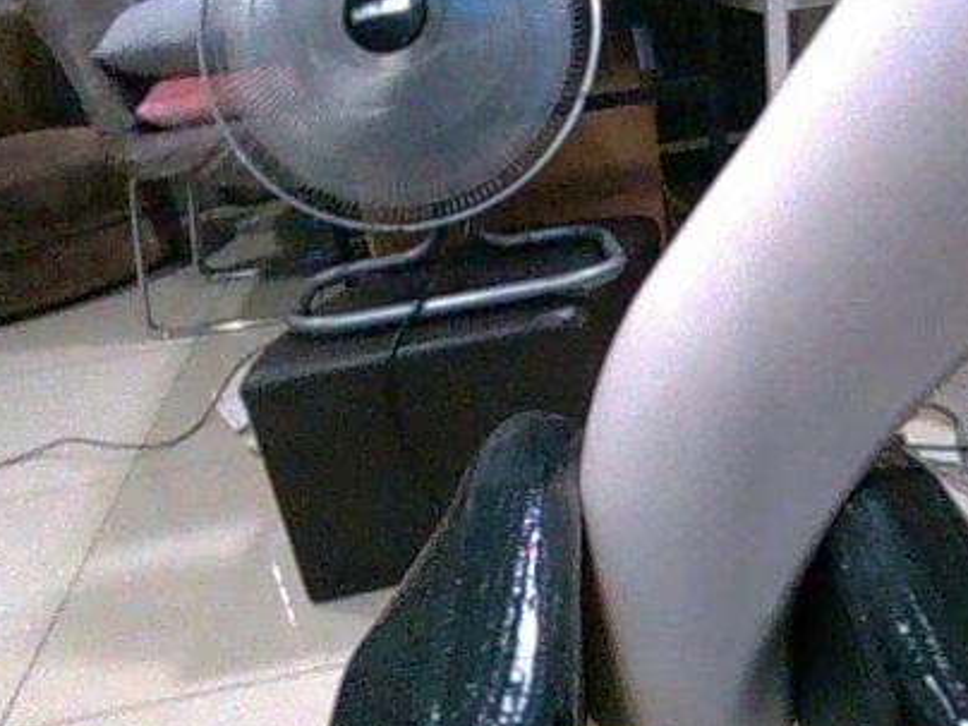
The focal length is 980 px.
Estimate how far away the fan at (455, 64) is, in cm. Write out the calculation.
True size: about 40.6 cm
Edge pixels: (213, 107), (598, 40)
Size in pixels = sqrt((598 - 213)^2 + (107 - 40)^2) = 391 px
Distance = focal length * true size / size in pixels = 980 * 40.6 / 391 = 101.8 cm
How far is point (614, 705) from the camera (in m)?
0.08
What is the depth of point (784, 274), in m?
0.07
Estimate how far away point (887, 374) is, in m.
0.07
